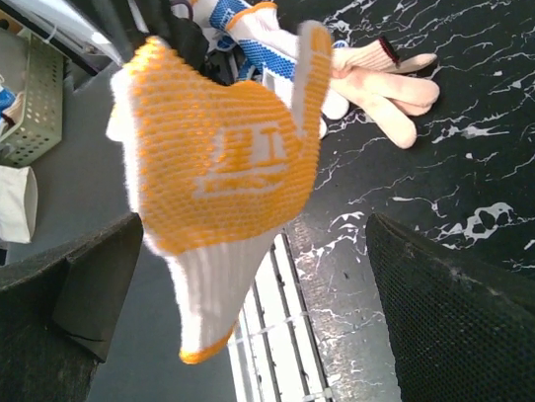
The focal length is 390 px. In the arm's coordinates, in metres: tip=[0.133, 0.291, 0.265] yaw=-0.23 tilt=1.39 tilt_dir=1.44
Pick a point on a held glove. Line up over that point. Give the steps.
Held glove: pixel (225, 160)
Going straight down, the gripper lands at: (391, 310)
Error right in the image ≈ -0.004 m
Error up in the image ≈ 0.018 m
Image right, in the arm's axes = (cos(yaw), sin(yaw)) = (cos(-0.23), sin(-0.23)) = (0.974, -0.228)
Image up, in the arm's axes = (-sin(yaw), cos(yaw)) = (0.228, 0.974)
Move = error right × image right + error up × image up = -0.004 × (0.974, -0.228) + 0.018 × (0.228, 0.974) = (0.000, 0.018) m
New position = tip + move = (0.133, 0.291) + (0.000, 0.018) = (0.133, 0.309) m
Distance to move = √(0.000² + 0.018²) = 0.018 m
Lined up before moving (within 0.02 m)? 0.018 < 0.02, so yes
